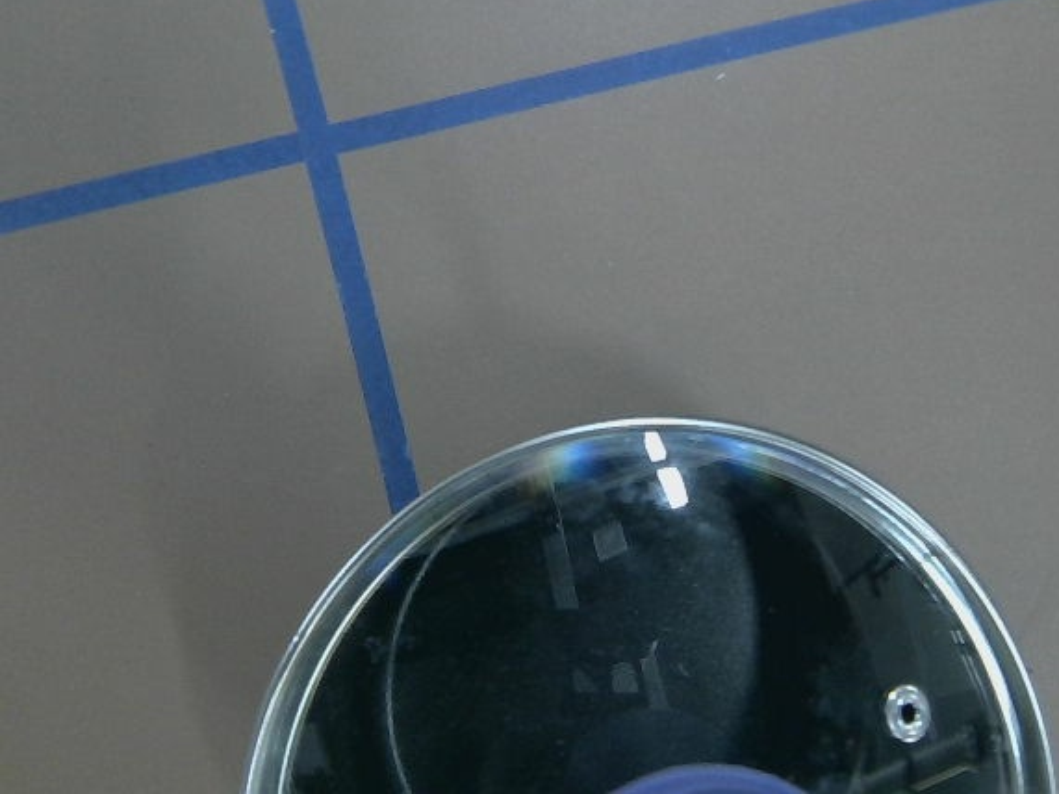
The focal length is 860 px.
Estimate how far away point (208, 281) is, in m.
0.270
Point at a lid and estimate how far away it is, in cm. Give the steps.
Pixel: (637, 607)
Edges: (316, 606), (989, 606)
Size in the image = 989 - 316 = 673 px
Physical size ≈ 16.8 cm
Distance from the camera = focal length · physical size / size in the image = 860 · 16.8 / 673 = 21.5 cm
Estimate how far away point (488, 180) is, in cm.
27.7
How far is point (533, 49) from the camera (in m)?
0.281
